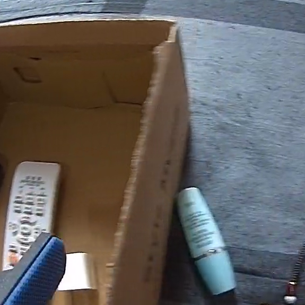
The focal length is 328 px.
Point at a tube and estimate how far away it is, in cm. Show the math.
Position in the image: (204, 241)
Endpoints: (188, 248), (222, 235)
Apparent size = √((222 − 188)² + (248 − 235)²) = 36 px
Physical size ≈ 2.8 cm
Distance from the camera = focal length × physical size / apparent size = 328 × 2.8 / 36 = 25.5 cm
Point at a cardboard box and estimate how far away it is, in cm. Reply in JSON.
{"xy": [149, 198], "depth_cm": 18.7}
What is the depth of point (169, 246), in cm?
25.6
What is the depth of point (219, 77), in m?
0.329
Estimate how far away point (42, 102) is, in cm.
32.0
